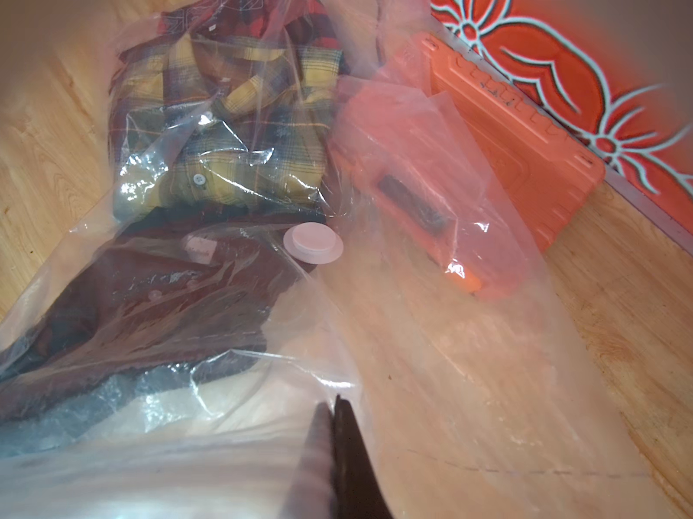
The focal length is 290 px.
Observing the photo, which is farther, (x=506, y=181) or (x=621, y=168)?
(x=621, y=168)

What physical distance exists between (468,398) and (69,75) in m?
0.712

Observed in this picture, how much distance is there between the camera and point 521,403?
0.332 meters

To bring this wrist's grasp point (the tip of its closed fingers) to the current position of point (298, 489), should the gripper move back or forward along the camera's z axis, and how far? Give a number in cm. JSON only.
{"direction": "back", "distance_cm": 3.3}

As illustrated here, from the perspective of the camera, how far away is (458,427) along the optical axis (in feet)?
1.079

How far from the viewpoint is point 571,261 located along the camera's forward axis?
358 millimetres

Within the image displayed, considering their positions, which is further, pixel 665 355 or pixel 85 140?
pixel 85 140

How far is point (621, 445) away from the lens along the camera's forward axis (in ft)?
1.056

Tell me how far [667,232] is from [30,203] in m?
0.835

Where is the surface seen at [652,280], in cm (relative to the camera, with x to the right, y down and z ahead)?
(35.3, 2.2, 35.2)

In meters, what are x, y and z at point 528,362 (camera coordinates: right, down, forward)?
(0.204, 0.108, 0.339)

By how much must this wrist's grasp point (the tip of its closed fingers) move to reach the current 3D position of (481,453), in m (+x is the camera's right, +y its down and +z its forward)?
(0.148, 0.146, 0.228)

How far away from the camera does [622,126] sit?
1.180 ft

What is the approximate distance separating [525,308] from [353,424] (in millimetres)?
335

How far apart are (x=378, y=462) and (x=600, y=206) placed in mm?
388

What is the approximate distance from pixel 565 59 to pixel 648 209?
0.200 metres

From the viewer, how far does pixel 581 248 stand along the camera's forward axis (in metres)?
0.361

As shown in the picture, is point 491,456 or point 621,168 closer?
point 491,456

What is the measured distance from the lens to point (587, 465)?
31.9cm

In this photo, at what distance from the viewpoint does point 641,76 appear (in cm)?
31.9

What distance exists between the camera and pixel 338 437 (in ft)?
0.286

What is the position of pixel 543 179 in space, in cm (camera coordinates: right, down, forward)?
(20.9, -8.0, 31.8)

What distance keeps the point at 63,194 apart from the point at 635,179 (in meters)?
0.772

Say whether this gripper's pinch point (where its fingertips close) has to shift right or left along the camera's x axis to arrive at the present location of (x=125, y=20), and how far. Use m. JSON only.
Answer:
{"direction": "left", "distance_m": 0.355}

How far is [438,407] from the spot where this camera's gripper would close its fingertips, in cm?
28.0
